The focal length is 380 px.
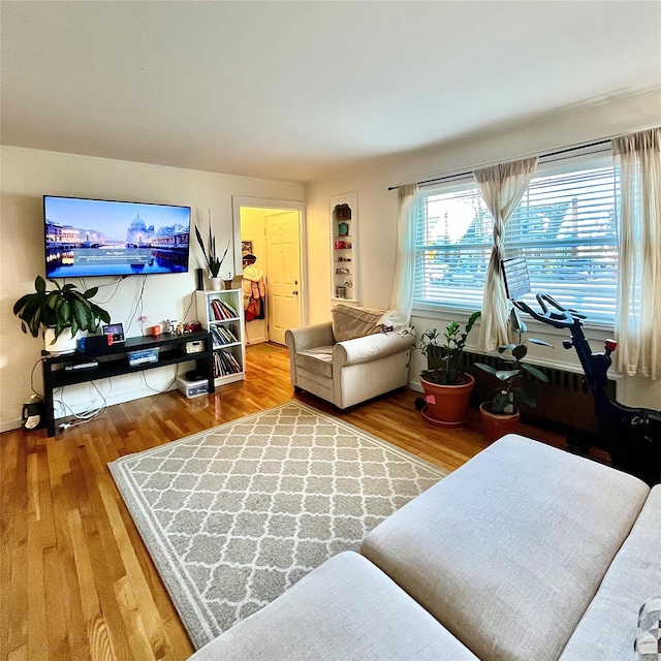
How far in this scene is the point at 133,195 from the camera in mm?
3732

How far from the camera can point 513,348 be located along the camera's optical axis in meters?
2.78

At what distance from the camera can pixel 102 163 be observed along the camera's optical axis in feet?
11.6

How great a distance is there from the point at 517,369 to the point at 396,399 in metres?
1.25

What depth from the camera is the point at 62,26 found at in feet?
5.16

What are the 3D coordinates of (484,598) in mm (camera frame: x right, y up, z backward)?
(415, -720, -1031)

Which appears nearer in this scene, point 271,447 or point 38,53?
point 38,53

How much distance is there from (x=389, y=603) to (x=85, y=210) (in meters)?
3.67

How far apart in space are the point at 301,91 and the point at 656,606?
256 cm

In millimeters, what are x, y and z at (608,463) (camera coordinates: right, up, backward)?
(1808, -862, -2492)

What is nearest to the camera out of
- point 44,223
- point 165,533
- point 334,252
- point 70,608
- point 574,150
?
point 70,608

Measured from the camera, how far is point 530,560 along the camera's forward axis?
1128 mm

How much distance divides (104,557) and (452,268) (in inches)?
128

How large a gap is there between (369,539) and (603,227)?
2590 mm

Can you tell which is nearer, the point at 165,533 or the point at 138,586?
the point at 138,586

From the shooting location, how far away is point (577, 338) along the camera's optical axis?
236 centimetres

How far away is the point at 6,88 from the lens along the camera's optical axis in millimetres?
2076

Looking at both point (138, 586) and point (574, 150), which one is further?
point (574, 150)

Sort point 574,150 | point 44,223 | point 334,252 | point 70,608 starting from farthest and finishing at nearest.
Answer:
point 334,252 → point 44,223 → point 574,150 → point 70,608

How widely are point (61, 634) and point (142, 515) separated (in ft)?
2.18

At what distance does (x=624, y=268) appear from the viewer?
2447mm

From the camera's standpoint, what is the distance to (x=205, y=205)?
421cm

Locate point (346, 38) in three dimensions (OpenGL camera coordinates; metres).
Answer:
(0.07, 1.29, -1.69)
